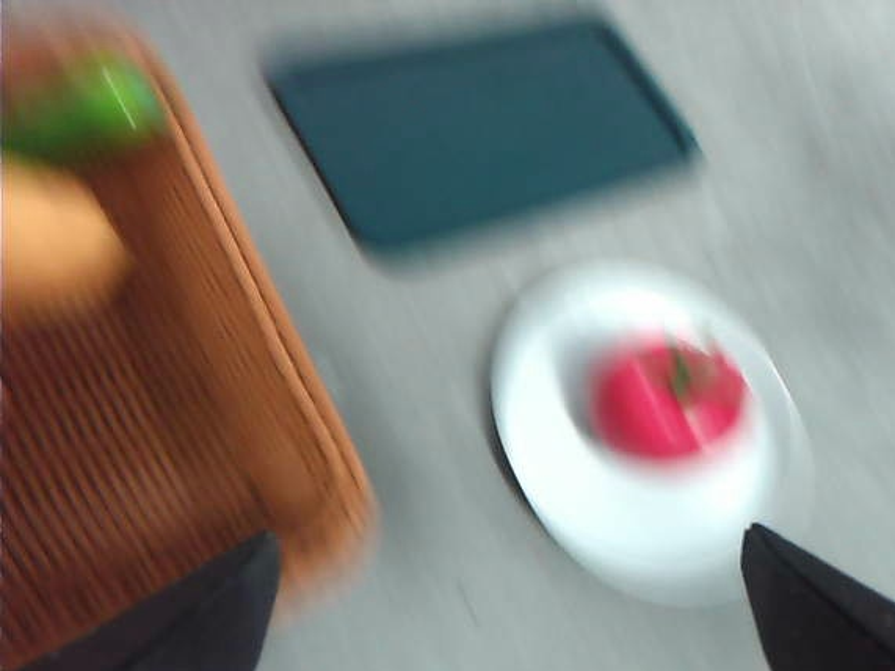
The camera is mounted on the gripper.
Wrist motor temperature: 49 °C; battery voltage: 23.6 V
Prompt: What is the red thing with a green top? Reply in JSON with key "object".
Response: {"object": "tomato"}

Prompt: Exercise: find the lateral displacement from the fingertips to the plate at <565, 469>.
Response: Right: 1.1 inches.

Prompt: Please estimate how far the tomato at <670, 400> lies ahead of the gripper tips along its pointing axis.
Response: 8.8 inches.

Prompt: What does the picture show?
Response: A blurry view from above of a gray surface with a red tomato on a white plate, a dark teal tray, and a brown ribbed container holding a green item and an orange-yellow item.

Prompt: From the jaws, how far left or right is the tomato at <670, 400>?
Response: Right: 3.0 inches.

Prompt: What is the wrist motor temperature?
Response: 49 °C

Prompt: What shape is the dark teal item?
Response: It is a rectangle with rounded corners.

